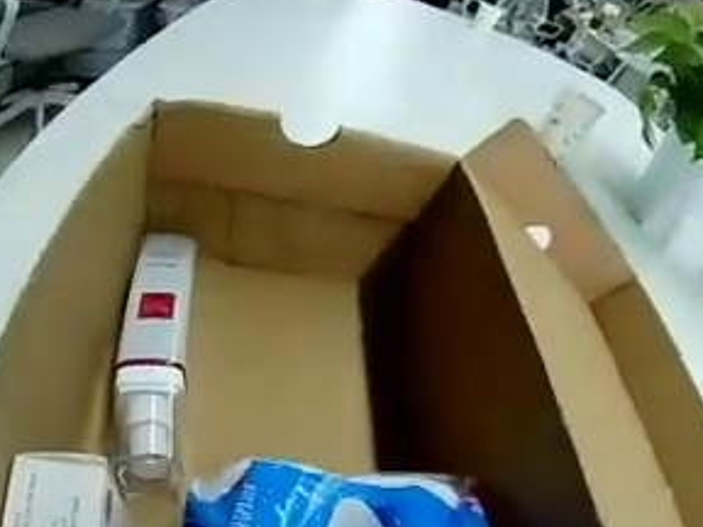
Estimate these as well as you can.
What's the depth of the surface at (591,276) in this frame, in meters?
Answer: approx. 0.30 meters
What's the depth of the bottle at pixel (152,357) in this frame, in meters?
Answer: approx. 0.18 meters
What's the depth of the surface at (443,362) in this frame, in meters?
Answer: approx. 0.20 meters
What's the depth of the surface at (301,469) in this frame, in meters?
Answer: approx. 0.14 meters
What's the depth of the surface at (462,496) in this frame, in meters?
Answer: approx. 0.14 meters
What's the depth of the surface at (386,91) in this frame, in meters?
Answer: approx. 0.59 meters
